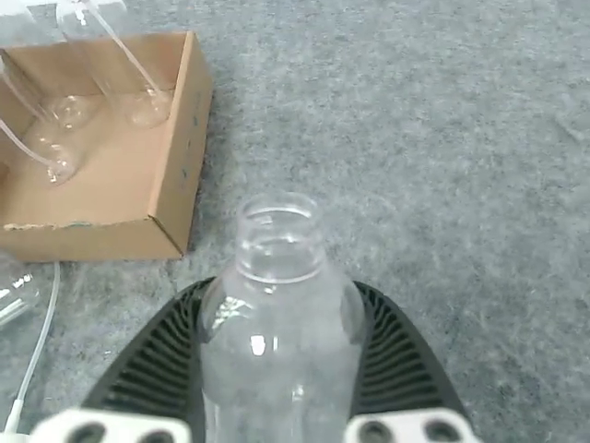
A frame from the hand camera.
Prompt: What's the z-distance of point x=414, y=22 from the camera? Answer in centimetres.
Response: 37.9cm.

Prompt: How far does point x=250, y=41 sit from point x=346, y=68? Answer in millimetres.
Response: 100mm.

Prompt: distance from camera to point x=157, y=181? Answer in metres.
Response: 0.236m.

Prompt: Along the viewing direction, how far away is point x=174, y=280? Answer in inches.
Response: 10.5in.

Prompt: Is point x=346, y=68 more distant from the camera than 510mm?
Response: No.

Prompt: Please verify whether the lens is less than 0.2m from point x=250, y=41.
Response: No.

